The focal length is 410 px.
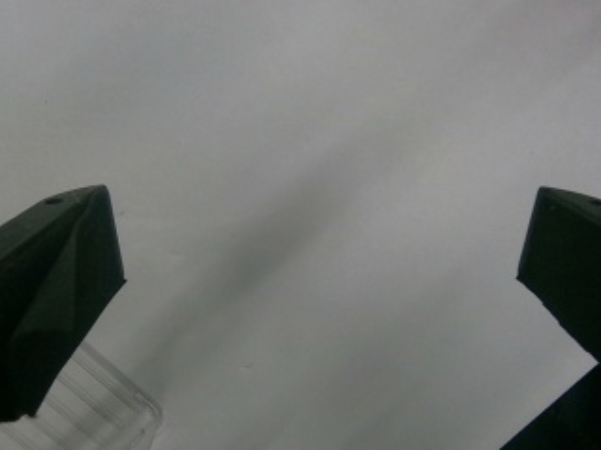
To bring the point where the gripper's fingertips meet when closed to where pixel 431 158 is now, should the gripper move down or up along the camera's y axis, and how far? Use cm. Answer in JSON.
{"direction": "up", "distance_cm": 2.3}

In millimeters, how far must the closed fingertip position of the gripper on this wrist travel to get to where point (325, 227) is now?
61

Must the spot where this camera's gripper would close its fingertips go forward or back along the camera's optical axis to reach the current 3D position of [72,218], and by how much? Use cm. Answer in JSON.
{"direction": "back", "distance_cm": 3.5}

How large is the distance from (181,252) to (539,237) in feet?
0.410

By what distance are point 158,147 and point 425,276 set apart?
0.122 meters

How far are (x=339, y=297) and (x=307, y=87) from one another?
0.285 ft

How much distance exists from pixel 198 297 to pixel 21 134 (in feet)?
0.294

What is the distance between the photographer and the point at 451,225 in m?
0.174

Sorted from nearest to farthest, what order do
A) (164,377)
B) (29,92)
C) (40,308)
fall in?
(40,308) → (29,92) → (164,377)

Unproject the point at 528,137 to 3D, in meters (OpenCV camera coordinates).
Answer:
(0.097, -0.037, 0.172)

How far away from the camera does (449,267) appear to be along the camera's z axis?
176 mm

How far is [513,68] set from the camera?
0.547ft

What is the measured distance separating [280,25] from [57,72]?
84mm

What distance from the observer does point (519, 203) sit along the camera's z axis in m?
0.176

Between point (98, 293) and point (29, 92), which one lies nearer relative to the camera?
point (98, 293)

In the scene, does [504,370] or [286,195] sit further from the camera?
[504,370]

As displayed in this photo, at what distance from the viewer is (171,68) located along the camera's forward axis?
153mm

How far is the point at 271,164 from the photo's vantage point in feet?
0.531

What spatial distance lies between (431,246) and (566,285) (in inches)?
3.65

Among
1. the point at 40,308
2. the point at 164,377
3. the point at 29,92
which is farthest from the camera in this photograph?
the point at 164,377

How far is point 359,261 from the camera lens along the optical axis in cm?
17.2

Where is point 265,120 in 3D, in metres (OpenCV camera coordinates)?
(-0.014, -0.041, 0.159)

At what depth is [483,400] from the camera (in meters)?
0.188

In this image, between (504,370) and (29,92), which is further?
(504,370)

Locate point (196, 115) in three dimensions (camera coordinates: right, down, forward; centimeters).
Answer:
(-4.0, -4.2, 15.6)

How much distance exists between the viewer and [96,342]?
0.539ft

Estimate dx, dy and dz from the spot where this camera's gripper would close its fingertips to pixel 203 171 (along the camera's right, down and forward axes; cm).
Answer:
(-4.3, -1.6, 5.2)
